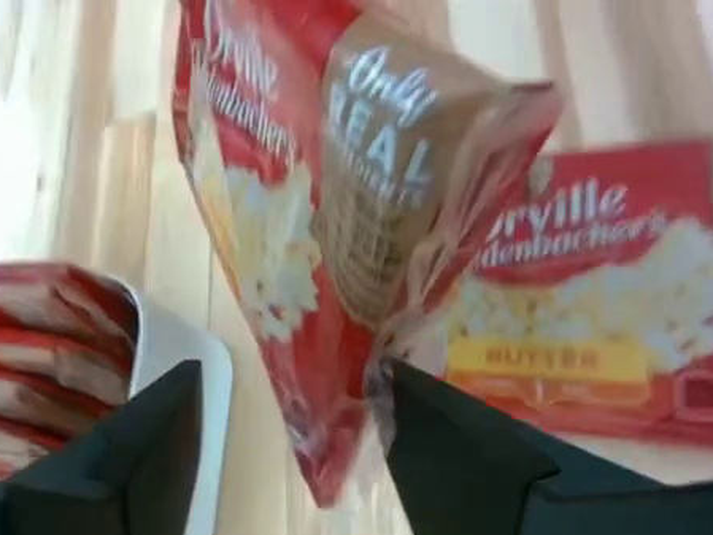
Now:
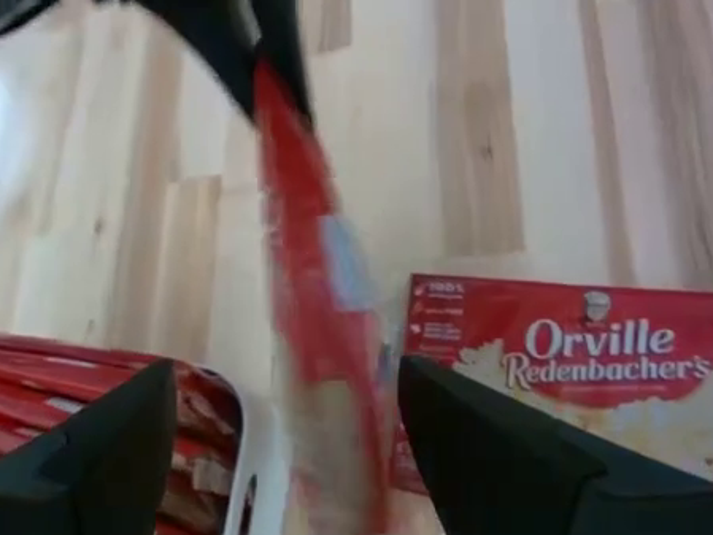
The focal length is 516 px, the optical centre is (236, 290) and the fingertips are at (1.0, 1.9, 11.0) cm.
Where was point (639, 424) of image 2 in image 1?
[590, 297]
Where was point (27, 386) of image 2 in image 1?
out of view
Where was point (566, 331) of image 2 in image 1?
[508, 208]
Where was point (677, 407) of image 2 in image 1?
[632, 271]
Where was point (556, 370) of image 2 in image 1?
[499, 252]
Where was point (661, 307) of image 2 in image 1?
[610, 165]
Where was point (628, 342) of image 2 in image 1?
[575, 208]
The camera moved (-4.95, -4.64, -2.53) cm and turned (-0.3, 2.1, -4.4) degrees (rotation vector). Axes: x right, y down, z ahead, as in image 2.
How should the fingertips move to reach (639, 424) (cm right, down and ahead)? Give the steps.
Same point in image 1: (590, 297)
Lens distortion: small
Without the rotation = (590, 297) rotated by (0.3, -2.1, 4.4) degrees = (561, 320)
Disparity in y = 320 - 424 = -104 px
Pixels from centre = 320 - 290 = 30 px
Depth = (focal length * move down - pixels from centre * move ahead) / disparity = (516 * (-4.64) - 30 * (-2.53)) / (-104) = (-2394.24 - (-75.9)) / (-104) = -2318.34 / (-104) = 22.3 cm
Right of the camera ~ 17.7 cm
Down from the camera ~ 5.9 cm
Offset = (right, down, depth) - fingertips = (17.7, 5.9, 22.3) - (1.0, 1.9, 11.0) = (16.7, 4.0, 11.3) cm
Between the fingers? no
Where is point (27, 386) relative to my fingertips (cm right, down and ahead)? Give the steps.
Same point in image 1: out of view, so can't triangulate
Depth by eye ~ 23.8 cm
Right of the camera = (x - centre x) * depth / focal length = (27 - 236) * 23.8 / 516 = -9.6 cm
Down from the camera = (y - centre y) * depth / focal length = (386 - 290) * 23.8 / 516 = 4.4 cm
Offset = (right, down, depth) - fingertips = (-9.6, 4.4, 23.8) - (1.0, 1.9, 11.0) = (-10.6, 2.5, 12.8) cm
Between the fingers? no
